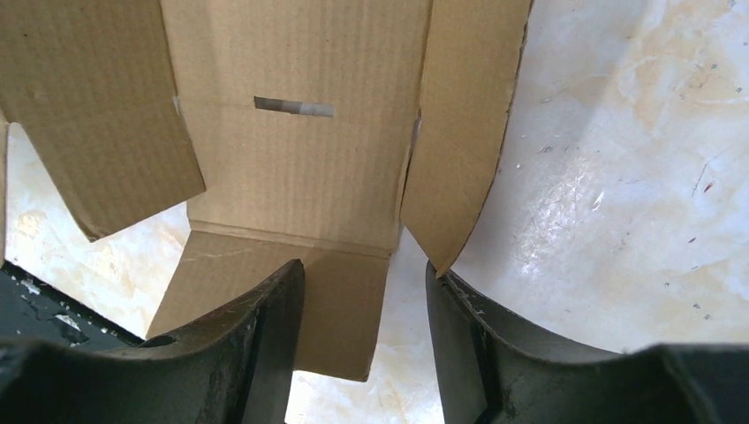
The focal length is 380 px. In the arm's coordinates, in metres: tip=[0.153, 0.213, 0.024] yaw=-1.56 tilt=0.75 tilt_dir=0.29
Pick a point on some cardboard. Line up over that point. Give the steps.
Cardboard: at (305, 77)
Where the gripper would land: (372, 259)
Offset right in the picture ≈ -0.024 m
Offset up in the picture ≈ 0.071 m
Picture right, in the arm's axes = (cos(yaw), sin(yaw)) = (cos(-1.56), sin(-1.56)) = (0.011, -1.000)
Picture up, in the arm's axes = (-sin(yaw), cos(yaw)) = (1.000, 0.011)
Move = offset right * picture right + offset up * picture up = -0.024 * (0.011, -1.000) + 0.071 * (1.000, 0.011) = (0.071, 0.025) m
New position = tip + move = (0.153, 0.213) + (0.071, 0.025) = (0.224, 0.238) m
Distance to move = sqrt(0.071^2 + 0.025^2) = 0.075 m
Already lined up (within 0.02 m)? 0.075 >= 0.02, so no
